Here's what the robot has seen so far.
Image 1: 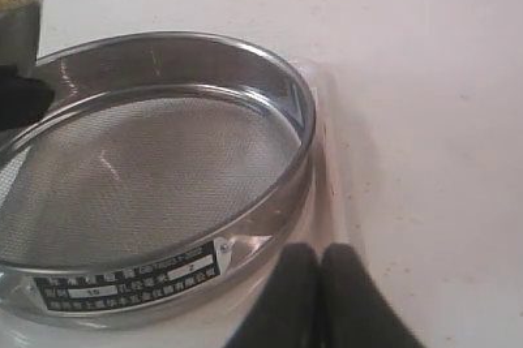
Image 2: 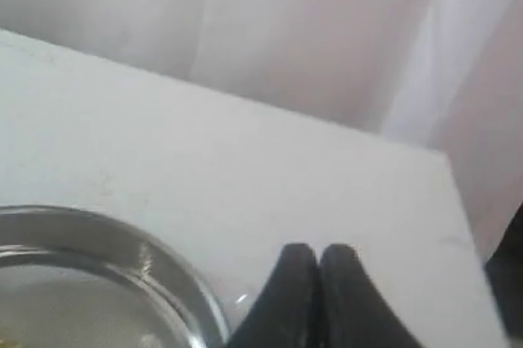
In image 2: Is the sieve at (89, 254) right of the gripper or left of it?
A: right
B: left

B

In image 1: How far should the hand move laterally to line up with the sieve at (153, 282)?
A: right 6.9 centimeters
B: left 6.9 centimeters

B

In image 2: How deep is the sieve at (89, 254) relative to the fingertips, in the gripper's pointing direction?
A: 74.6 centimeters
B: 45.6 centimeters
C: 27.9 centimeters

C

